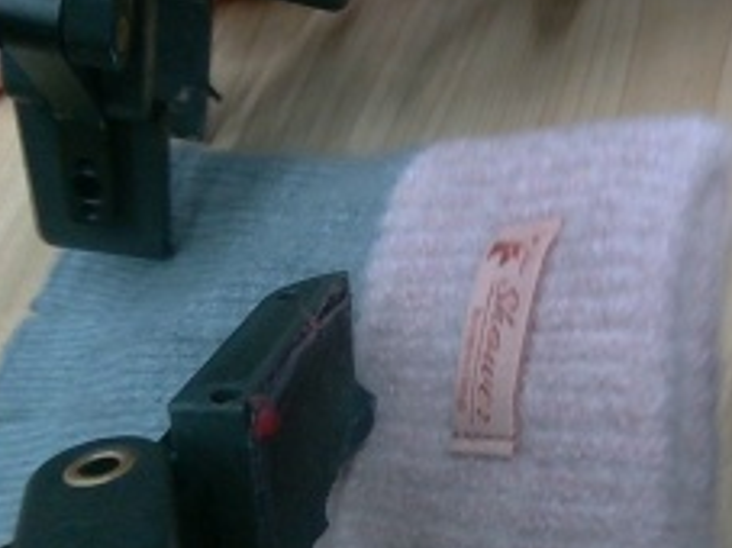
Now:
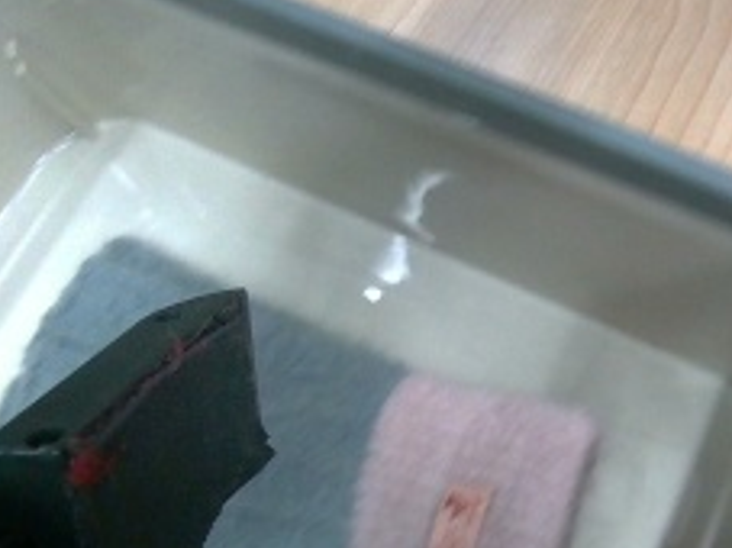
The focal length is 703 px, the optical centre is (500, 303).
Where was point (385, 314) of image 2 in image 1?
out of view
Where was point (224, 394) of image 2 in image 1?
on the gripper
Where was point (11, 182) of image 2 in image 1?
out of view
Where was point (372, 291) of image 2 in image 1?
out of view
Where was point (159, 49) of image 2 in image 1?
out of view
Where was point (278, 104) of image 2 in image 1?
out of view
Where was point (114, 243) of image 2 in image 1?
out of view
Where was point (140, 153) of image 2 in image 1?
out of view
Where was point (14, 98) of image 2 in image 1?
out of view
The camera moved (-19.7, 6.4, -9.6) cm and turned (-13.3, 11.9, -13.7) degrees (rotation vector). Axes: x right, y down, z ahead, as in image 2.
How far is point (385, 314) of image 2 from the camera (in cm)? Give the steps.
Match in image 1: out of view, so can't triangulate
Estimated depth: about 20.5 cm
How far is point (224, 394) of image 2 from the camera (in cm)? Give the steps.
Match in image 1: it moves with the camera, so can't triangulate
Estimated depth: about 8.5 cm
